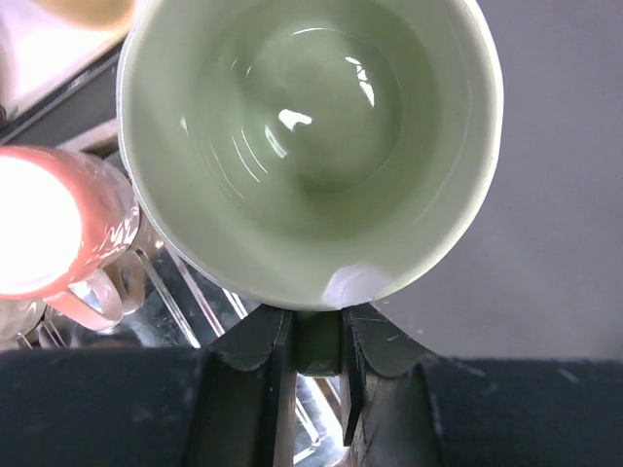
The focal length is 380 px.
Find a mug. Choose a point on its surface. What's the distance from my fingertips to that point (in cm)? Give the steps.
Where the fingertips would meet: pixel (319, 283), depth ≈ 14.9 cm
Mug: pixel (68, 204), depth ≈ 19.9 cm
Ahead = object depth − fingertip depth = 19.9 − 14.9 = 5.0 cm
Right of the fingertips ≈ -13.2 cm
Down from the fingertips ≈ -3.5 cm
Total distance = √(ahead² + right² + down²) = √(5.0² + (-13.2)² + (-3.5)²) = 14.5 cm
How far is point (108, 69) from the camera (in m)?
0.283
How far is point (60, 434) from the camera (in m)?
0.030
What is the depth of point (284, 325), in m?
0.094
